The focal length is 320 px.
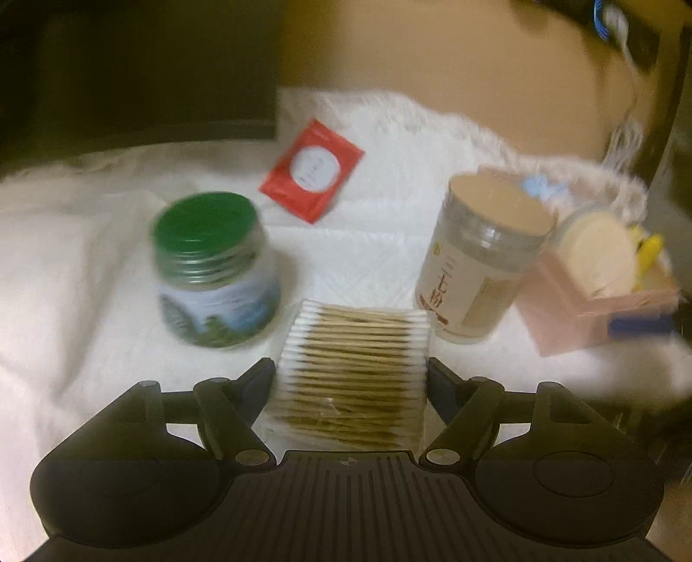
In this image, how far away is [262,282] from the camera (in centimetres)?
21.3

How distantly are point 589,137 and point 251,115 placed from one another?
482 mm

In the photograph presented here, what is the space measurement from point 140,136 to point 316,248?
0.739 feet

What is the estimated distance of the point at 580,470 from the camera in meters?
0.046

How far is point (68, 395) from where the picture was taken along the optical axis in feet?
0.574

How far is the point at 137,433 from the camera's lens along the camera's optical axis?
0.062 meters

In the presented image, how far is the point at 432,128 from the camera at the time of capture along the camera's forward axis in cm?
36.1

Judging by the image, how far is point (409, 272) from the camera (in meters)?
0.294

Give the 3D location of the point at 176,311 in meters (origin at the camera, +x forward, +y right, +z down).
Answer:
(0.191, -0.103, 0.012)

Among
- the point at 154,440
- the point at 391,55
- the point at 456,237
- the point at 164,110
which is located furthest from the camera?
the point at 391,55

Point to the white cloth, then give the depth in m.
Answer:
(87, 277), 0.223 m

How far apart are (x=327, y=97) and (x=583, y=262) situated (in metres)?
0.324

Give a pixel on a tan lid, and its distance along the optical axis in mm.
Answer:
[501,205], 193 mm

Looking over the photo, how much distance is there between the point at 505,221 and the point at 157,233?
0.723ft

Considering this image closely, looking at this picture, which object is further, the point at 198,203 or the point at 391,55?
the point at 391,55

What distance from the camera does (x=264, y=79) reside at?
0.236 meters

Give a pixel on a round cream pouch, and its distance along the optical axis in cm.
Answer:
(601, 255), 21.2 cm

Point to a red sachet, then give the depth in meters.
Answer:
(312, 171), 0.333 meters

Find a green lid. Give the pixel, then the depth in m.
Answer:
(207,222), 0.190 m

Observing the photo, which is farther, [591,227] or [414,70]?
[414,70]

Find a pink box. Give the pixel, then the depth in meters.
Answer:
(601,311), 0.198 meters

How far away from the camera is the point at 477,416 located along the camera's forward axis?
0.253ft

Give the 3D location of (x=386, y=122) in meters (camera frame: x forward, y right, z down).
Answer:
(0.342, 0.059, -0.202)
